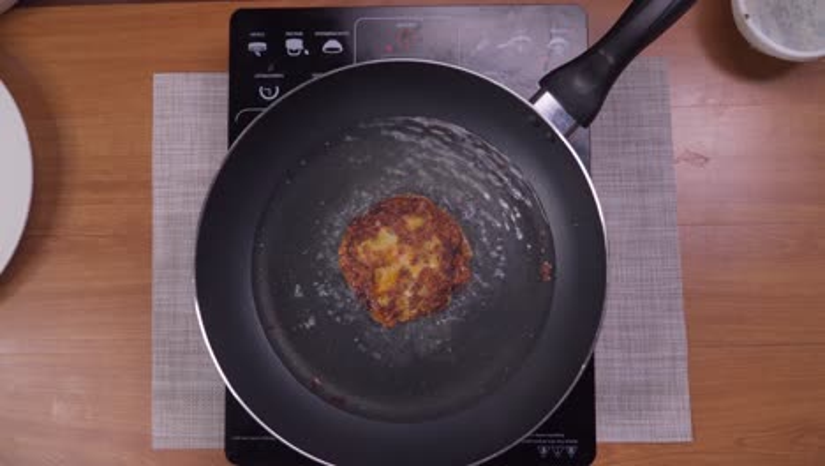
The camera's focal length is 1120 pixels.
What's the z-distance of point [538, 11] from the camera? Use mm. It's roughly 916 mm from the lens.
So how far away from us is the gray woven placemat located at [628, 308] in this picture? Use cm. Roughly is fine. 91 cm.
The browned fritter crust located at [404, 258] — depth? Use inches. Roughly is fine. Approximately 35 in.
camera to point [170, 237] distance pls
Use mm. Point [170, 237] sits about 921 mm away.
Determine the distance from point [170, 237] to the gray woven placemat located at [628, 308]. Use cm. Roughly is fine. Approximately 38 cm.
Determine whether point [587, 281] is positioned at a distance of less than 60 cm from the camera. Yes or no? No.
